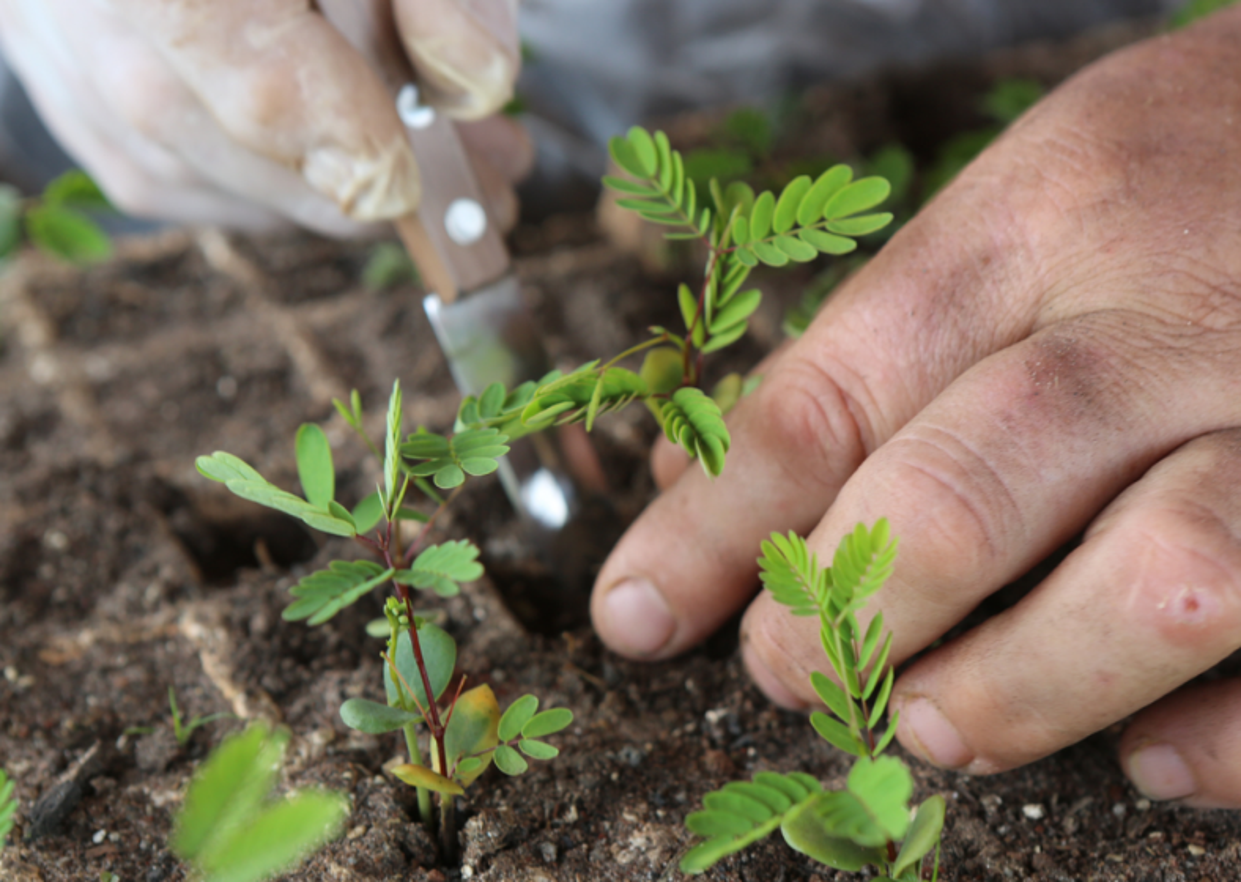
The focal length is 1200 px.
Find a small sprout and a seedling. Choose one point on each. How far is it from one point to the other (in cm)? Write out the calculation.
Small sprout: pixel (844, 728), depth ≈ 17.0 cm
Seedling: pixel (531, 411), depth ≈ 17.8 cm
Gap in the image plane ≈ 6.4 cm
Depth gap = 17.8 - 17.0 = 0.8 cm
Distance = √(gap in the image plane² + depth gap²) = √(6.4² + 0.8²) = 6.4 cm
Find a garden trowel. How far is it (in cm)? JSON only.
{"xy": [479, 304], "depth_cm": 23.7}
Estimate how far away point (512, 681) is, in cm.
22.5
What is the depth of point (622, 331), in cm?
32.1
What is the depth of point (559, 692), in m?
0.223
